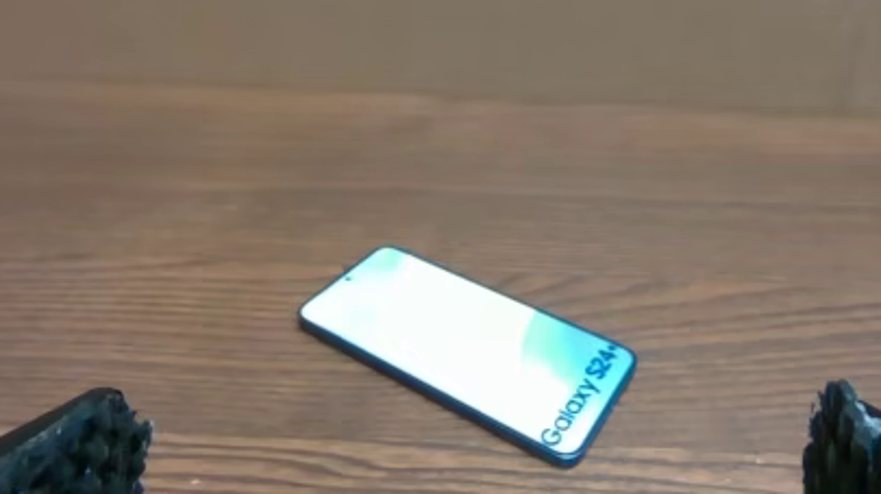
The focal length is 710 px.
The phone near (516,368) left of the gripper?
no

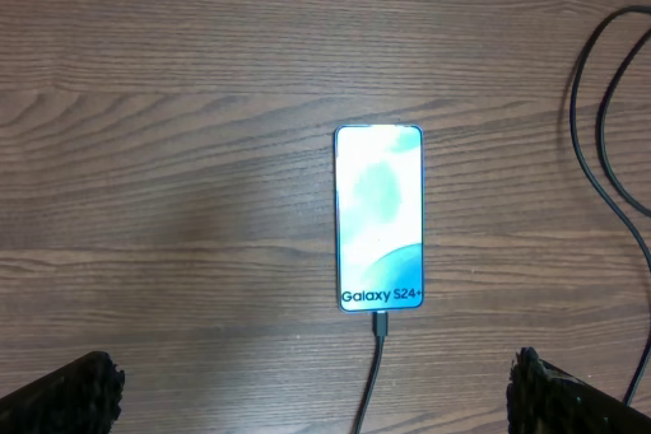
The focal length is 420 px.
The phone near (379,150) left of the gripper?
no

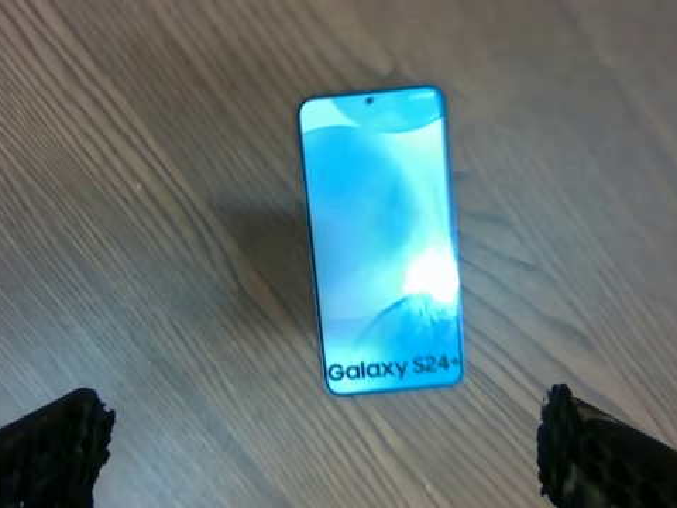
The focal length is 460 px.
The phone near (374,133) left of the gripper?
no

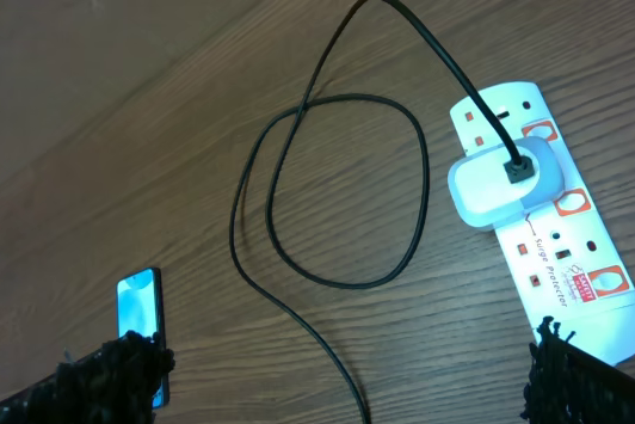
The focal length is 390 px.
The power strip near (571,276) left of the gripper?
no

